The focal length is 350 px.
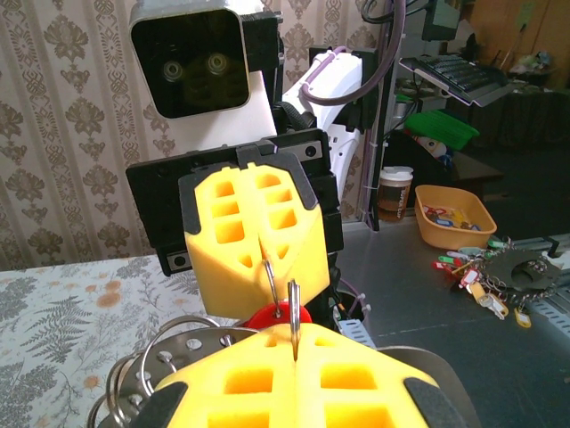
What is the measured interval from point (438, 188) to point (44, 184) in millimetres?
957

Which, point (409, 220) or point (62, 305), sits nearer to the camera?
point (62, 305)

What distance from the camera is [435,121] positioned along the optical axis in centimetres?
138.1

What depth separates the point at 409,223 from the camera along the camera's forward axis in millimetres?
923

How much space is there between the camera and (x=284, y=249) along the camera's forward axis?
0.382ft

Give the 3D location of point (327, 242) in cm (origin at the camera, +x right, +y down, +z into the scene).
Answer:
(2.2, 1.5, 19.2)

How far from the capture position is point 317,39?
0.709 meters

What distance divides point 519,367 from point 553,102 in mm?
4717

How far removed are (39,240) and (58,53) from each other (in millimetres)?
401

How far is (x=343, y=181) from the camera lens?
54.1cm

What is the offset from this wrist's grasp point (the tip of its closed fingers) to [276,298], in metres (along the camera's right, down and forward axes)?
(-0.005, -0.009, 0.011)

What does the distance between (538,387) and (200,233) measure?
607mm

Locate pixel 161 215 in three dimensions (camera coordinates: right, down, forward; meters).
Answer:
(-0.062, 0.000, 0.170)

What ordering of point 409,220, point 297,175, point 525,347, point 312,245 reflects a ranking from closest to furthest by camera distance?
point 312,245 < point 297,175 < point 525,347 < point 409,220

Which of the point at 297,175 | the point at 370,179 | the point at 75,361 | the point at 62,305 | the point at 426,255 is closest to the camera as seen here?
the point at 297,175

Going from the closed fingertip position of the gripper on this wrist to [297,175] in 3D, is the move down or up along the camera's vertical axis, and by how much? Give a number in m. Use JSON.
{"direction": "up", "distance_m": 0.050}

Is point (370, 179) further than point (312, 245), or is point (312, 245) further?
point (370, 179)

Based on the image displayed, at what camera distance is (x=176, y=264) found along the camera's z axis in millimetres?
189

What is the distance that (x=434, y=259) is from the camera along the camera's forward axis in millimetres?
782

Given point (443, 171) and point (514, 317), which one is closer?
point (514, 317)

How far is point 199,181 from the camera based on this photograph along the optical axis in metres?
0.143

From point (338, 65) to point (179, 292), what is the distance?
492 millimetres

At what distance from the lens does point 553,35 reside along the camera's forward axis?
140.39 inches

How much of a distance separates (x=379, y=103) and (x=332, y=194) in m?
0.669

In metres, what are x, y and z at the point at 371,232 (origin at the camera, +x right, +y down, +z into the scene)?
(0.212, 0.045, 0.880)

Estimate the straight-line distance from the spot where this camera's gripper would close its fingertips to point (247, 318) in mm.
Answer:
28

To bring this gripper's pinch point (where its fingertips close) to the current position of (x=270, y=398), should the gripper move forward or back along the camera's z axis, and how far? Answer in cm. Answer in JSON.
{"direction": "back", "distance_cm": 3.4}
